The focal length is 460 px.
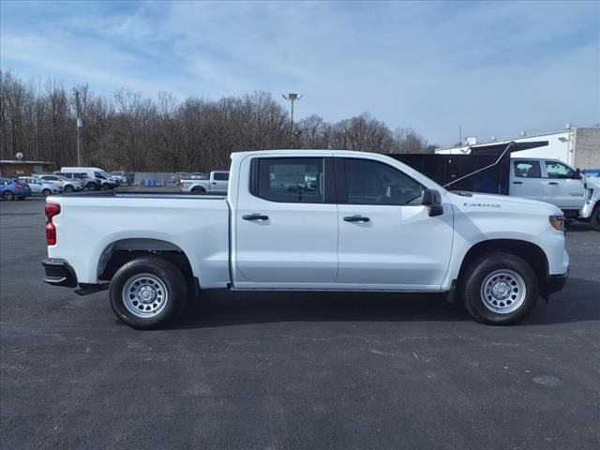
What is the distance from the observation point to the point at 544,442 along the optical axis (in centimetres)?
304

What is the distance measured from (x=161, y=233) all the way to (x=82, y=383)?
1695 millimetres

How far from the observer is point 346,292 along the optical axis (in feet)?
22.0

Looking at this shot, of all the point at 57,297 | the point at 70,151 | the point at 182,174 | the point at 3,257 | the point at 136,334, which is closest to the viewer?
the point at 136,334

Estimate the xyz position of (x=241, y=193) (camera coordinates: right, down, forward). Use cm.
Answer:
(-65, -35, 509)

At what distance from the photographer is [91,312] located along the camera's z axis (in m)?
5.93

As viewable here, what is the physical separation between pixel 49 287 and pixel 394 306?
538cm

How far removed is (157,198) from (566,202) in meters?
13.5

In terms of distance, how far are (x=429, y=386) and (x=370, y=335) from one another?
124cm

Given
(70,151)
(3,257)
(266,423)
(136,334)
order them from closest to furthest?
1. (266,423)
2. (136,334)
3. (3,257)
4. (70,151)

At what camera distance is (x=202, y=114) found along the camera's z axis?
78.1 metres

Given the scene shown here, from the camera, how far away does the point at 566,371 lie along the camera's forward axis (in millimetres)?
4121

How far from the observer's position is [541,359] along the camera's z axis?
4.38 m

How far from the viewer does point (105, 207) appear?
4.98 meters

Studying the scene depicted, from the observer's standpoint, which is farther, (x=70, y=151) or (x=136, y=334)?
(x=70, y=151)

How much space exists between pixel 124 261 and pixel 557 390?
460 cm

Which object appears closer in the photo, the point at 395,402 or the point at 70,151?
the point at 395,402

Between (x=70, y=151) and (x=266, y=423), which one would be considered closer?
(x=266, y=423)

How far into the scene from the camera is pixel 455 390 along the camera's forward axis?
12.3 ft

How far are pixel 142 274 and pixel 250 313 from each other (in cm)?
146

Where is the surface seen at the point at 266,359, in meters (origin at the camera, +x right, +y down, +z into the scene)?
(-0.32, 1.30, 4.41)

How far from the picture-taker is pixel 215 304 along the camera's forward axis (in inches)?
247

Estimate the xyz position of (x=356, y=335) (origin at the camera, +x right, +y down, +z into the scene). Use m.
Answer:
(0.62, 1.21, 5.02)
